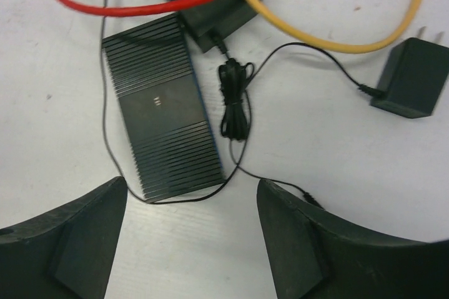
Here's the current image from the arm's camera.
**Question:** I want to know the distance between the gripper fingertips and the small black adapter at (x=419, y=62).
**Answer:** 19 centimeters

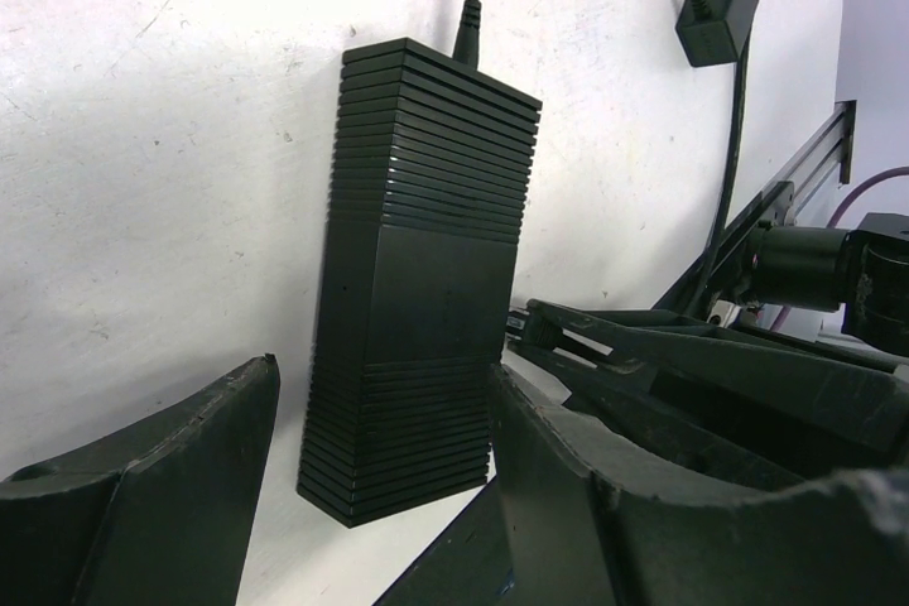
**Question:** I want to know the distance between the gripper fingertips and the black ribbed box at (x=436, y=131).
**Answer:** 7 centimeters

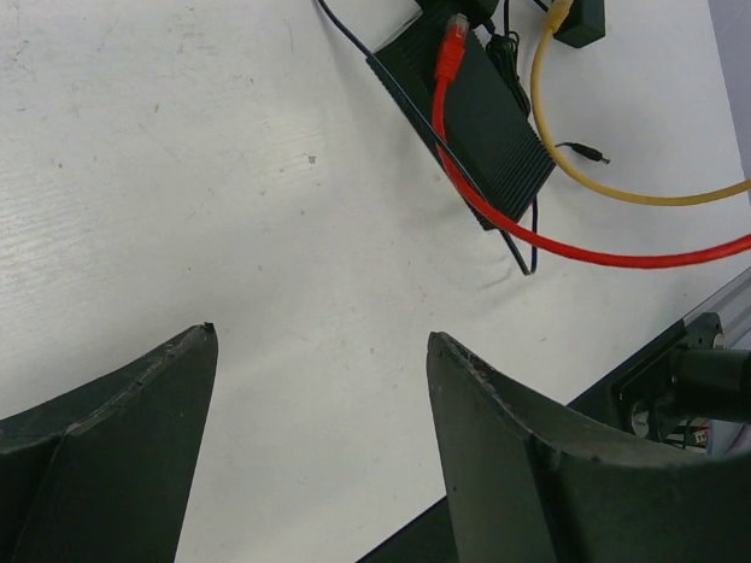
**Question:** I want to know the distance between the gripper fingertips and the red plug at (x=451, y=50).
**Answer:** 23 centimeters

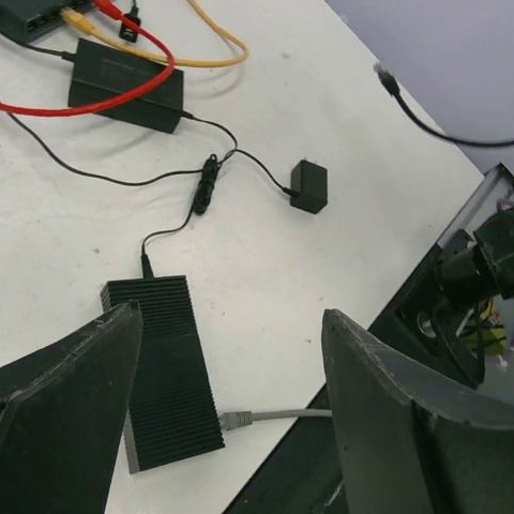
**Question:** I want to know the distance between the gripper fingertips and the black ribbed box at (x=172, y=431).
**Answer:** 21 centimeters

